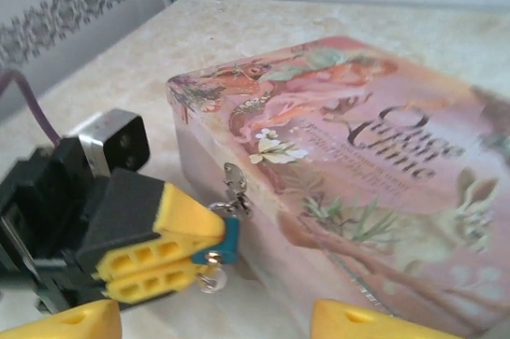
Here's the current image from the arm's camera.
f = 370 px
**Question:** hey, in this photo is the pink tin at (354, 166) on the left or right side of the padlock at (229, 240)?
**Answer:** right

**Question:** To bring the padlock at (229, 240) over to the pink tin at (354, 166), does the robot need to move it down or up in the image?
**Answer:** up

